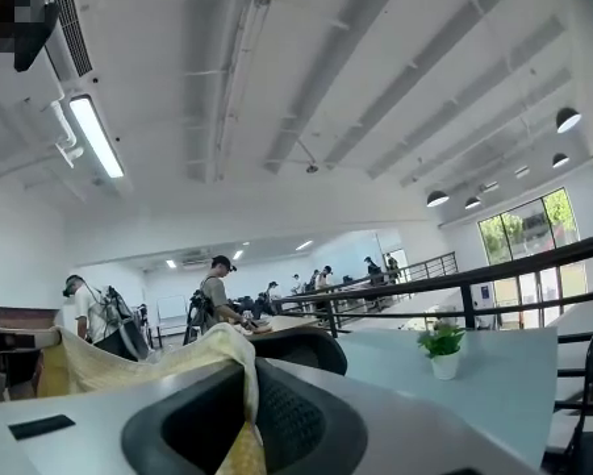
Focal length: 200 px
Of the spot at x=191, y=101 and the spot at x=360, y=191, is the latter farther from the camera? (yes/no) Yes
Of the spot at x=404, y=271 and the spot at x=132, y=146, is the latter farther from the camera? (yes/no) No
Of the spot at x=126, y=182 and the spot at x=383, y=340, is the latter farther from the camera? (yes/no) No
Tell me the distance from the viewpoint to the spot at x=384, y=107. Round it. 11 feet from the camera.
